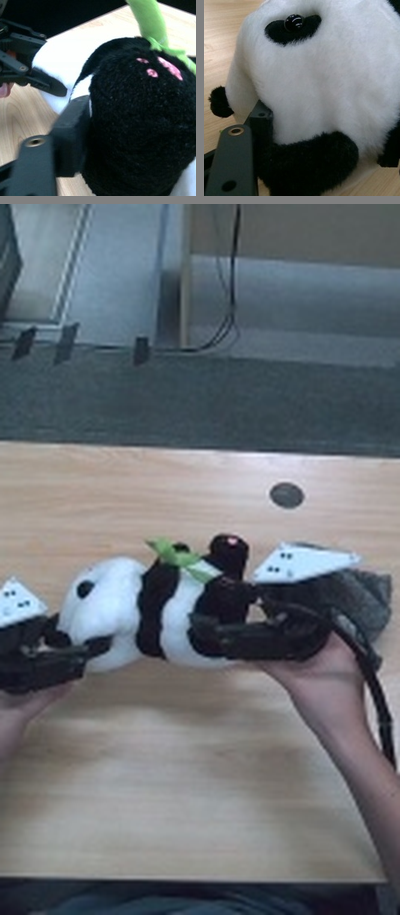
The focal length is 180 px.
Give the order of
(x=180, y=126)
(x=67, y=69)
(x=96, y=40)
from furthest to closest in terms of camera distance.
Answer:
(x=96, y=40) > (x=67, y=69) > (x=180, y=126)

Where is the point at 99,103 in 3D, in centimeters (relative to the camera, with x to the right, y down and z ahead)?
(0.1, 0.2, 7.3)

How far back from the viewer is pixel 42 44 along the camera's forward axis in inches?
8.84

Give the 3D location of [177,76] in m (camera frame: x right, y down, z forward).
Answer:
(0.031, -0.008, 0.065)

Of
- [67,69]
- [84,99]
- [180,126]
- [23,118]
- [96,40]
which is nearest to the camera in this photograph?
[180,126]

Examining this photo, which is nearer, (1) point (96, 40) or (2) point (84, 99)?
(2) point (84, 99)

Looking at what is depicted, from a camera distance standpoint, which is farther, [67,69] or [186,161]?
[67,69]

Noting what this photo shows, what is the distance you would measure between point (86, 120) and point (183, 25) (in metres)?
0.42

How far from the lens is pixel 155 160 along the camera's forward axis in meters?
0.07

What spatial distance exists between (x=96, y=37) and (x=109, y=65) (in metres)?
0.40

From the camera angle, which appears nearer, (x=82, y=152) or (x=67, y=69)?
(x=82, y=152)

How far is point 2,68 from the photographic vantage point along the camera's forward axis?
0.607 feet

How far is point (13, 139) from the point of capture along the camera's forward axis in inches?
11.50

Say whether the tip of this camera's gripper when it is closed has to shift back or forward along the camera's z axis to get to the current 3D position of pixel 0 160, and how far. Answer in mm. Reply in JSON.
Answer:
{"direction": "forward", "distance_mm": 162}

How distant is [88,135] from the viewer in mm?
84

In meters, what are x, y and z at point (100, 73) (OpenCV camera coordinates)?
(0.001, -0.010, 0.075)

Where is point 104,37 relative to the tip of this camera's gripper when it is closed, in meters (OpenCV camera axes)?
(-0.009, -0.154, 0.327)

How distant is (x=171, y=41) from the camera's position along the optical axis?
1.212 feet

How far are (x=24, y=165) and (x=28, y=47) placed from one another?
0.20 m

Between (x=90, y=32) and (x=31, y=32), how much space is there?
0.26 meters

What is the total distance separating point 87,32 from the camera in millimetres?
473

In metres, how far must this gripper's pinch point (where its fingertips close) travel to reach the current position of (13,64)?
0.14

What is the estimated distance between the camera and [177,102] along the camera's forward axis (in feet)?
0.20

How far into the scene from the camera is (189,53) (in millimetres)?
330

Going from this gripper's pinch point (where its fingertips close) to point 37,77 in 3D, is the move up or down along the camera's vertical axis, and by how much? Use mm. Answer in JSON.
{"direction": "up", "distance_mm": 28}
